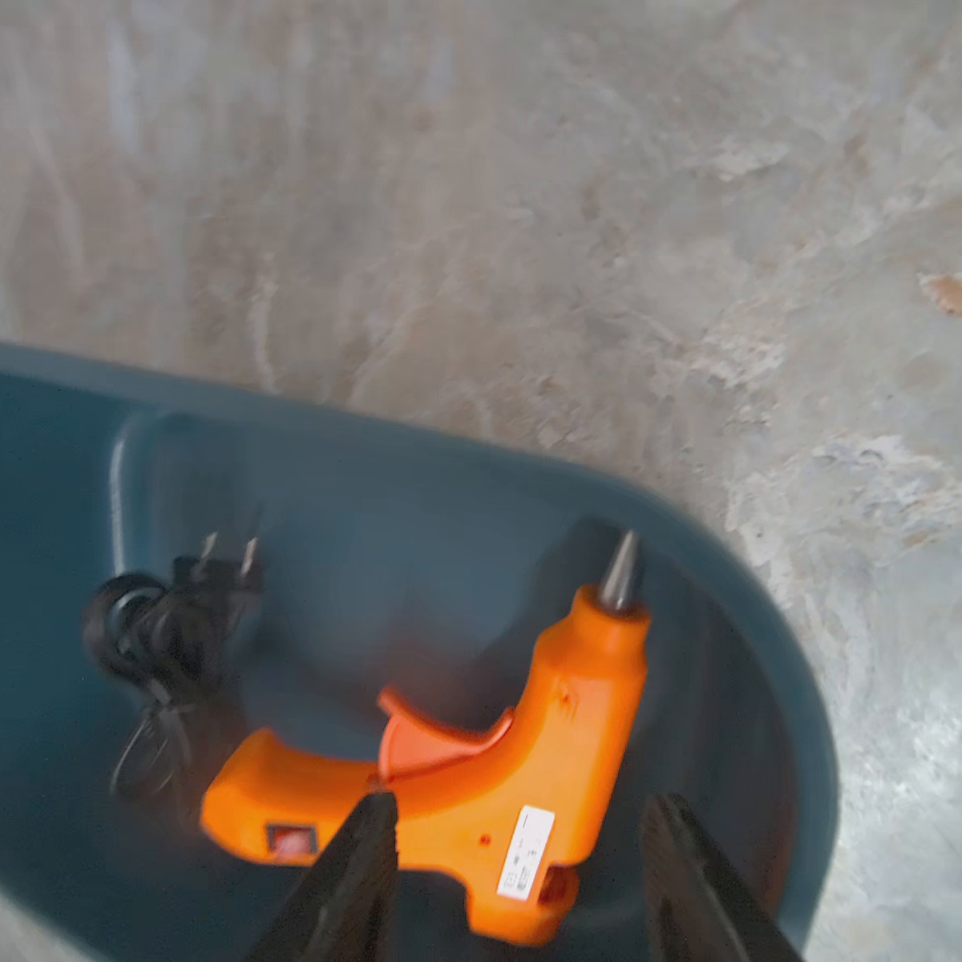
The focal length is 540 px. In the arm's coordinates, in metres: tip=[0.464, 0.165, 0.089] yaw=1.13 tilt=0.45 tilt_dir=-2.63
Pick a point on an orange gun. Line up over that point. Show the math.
Orange gun: at (502, 793)
Where the gripper would land: (579, 703)
Gap right in the image ≈ -0.018 m
Gap up in the image ≈ -0.026 m
Image right, in the arm's axes = (cos(yaw), sin(yaw)) = (cos(1.13), sin(1.13)) = (0.427, 0.904)
Image up, in the arm's axes = (-sin(yaw), cos(yaw)) = (-0.904, 0.427)
Move = gap right · image right + gap up · image up = -0.018 · (0.427, 0.904) + (-0.026) · (-0.904, 0.427) = (0.016, -0.027) m
Goal = tip + move = (0.464, 0.165) + (0.016, -0.027) = (0.480, 0.138) m
Distance to move = √(0.016² + (-0.027)²) = 0.031 m
Already lined up (within 0.02 m)? 0.031 ≥ 0.02, so no
